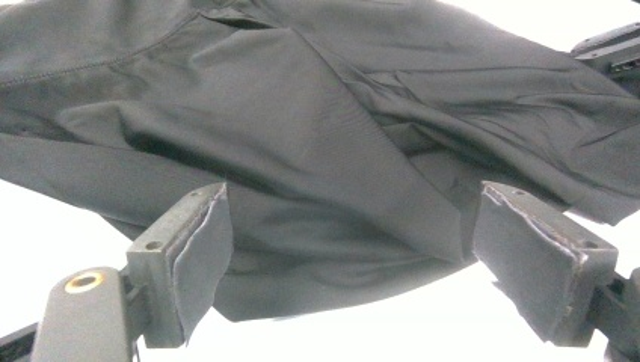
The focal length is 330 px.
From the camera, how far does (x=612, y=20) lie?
31.6 centimetres

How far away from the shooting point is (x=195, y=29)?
233 millimetres

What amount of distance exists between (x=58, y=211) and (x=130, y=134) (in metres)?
0.051

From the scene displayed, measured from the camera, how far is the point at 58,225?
0.139m

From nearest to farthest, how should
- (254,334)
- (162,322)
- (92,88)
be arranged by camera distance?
(162,322) < (254,334) < (92,88)

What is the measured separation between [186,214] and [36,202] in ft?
0.376

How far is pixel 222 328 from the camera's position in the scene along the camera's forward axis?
117mm

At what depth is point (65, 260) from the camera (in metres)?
0.135

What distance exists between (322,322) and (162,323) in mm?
70

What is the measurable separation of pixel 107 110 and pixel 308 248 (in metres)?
0.139

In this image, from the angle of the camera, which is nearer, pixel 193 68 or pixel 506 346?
pixel 506 346

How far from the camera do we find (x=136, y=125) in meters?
0.170

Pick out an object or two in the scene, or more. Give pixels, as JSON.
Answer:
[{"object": "fabric", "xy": [317, 151]}]

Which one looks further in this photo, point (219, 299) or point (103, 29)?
point (103, 29)

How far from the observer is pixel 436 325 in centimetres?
14.3

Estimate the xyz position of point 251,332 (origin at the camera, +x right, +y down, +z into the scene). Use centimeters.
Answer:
(-2.5, 5.5, 11.8)

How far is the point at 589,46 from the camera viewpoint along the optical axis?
235mm

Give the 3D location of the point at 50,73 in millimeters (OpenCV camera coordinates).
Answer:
(-160, -64, 193)
